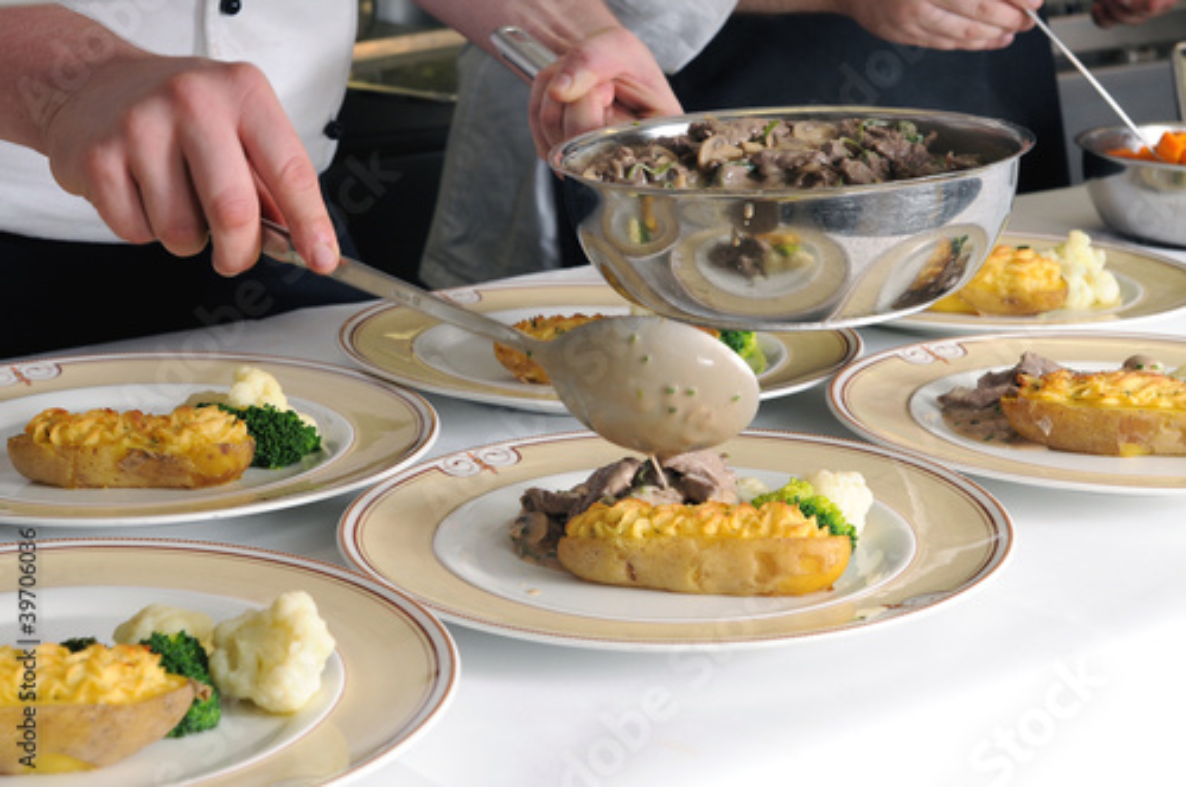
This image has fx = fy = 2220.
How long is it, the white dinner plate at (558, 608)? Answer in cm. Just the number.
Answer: 29.8
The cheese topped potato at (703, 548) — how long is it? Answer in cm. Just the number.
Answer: 12.4
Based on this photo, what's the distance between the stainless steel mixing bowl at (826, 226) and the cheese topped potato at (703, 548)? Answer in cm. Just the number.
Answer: 16.1
